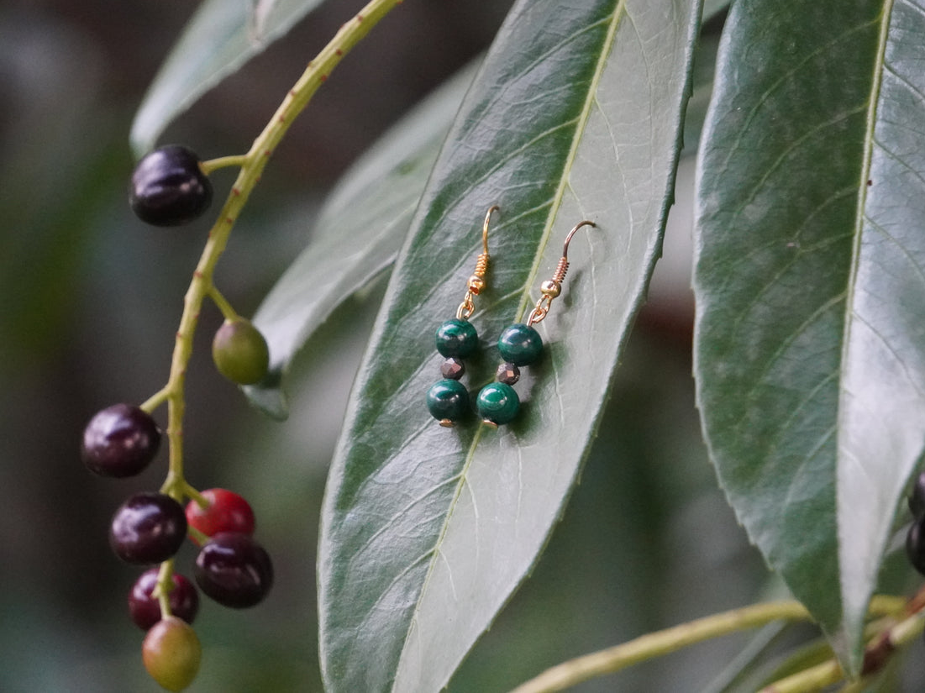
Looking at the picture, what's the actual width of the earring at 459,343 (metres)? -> 0.006 metres.
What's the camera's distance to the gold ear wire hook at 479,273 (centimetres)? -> 26.0 centimetres.
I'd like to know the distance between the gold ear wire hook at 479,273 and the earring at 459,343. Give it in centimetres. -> 1.3 centimetres.
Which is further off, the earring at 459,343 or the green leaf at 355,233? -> The green leaf.
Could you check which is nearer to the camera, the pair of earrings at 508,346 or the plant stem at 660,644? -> The pair of earrings.
